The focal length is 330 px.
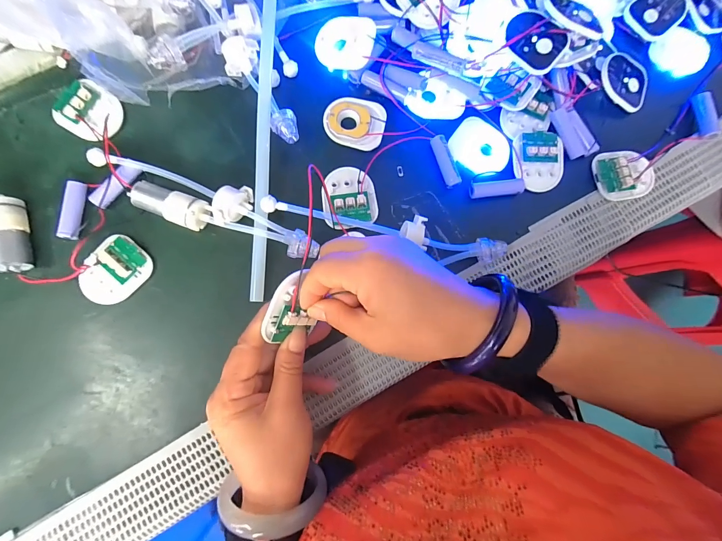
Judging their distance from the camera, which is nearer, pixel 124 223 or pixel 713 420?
pixel 713 420

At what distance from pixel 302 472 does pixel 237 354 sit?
9.1 cm

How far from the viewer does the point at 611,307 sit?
0.89 metres

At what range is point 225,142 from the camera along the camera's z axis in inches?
12.52

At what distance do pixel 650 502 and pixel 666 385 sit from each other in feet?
0.32

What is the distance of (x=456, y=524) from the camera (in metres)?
0.19

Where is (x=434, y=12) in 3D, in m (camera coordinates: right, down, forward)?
(0.067, -0.236, 0.300)

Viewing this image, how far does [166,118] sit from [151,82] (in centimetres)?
5.2

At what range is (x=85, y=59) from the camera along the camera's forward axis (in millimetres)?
233

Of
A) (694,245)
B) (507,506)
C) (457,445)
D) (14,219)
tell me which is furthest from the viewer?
(694,245)

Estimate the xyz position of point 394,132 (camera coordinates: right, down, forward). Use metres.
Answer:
(0.032, -0.134, 0.318)

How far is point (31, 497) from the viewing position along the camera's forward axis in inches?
10.12

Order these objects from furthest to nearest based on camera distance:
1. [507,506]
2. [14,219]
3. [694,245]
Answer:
[694,245] > [14,219] > [507,506]

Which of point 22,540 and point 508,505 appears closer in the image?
point 508,505

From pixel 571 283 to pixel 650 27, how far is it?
1.230 ft

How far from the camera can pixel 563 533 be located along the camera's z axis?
170 mm

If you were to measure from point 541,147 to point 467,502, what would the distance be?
0.985 feet

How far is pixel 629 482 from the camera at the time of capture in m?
0.17

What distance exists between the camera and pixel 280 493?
0.21 meters

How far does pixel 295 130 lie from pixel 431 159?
0.431ft

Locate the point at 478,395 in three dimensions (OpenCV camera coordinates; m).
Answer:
(0.135, 0.145, 0.379)

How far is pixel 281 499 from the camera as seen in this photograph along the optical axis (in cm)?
21.4

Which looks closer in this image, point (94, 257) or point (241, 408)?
point (241, 408)
